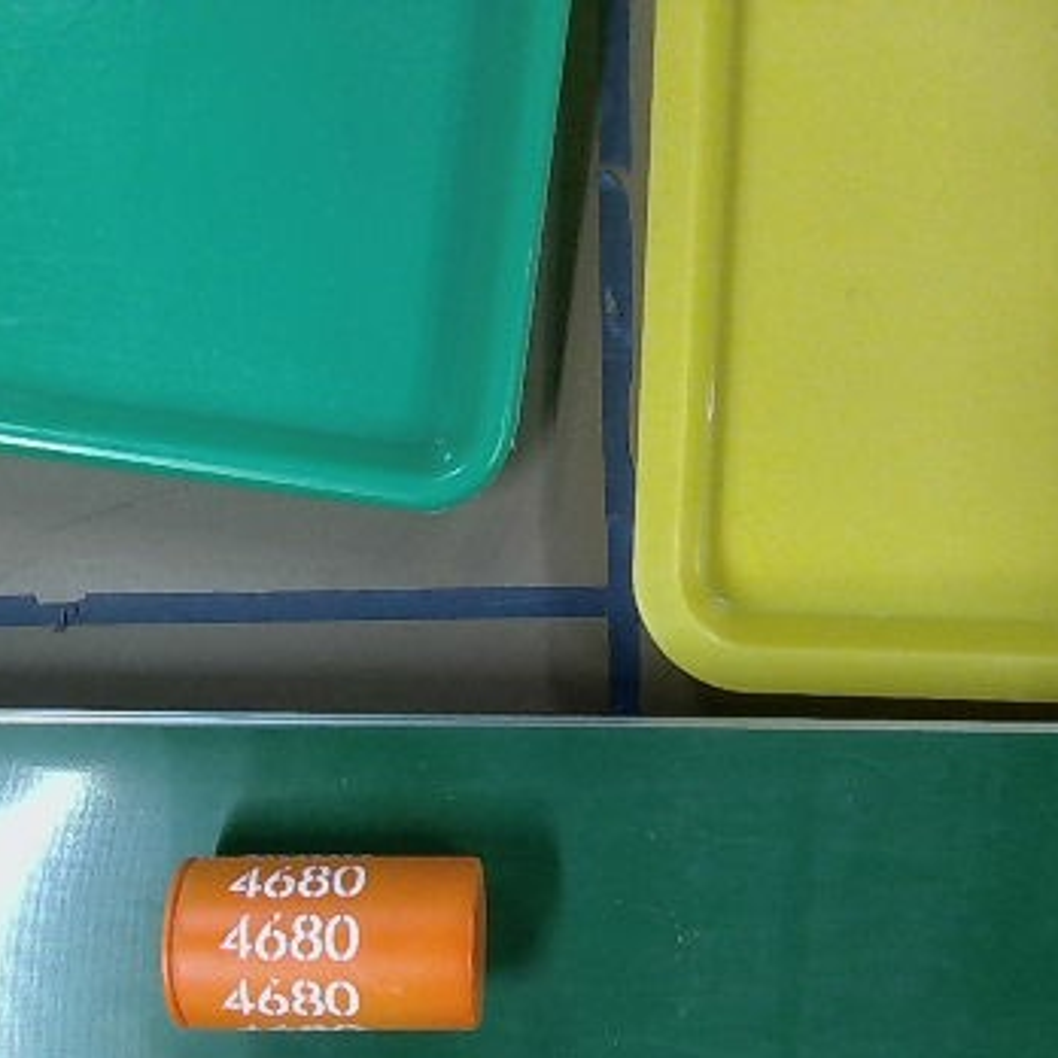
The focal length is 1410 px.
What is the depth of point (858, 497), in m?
0.448
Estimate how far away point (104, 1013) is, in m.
0.402
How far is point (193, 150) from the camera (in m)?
0.438
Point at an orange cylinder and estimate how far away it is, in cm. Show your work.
Position in the image: (272, 940)
Edges: (165, 943), (481, 943)
Size in the image = 481 - 165 = 316 px
Real size: about 8.2 cm
Depth = focal length * real size / size in the image = 1410 * 8.2 / 316 = 36.6 cm
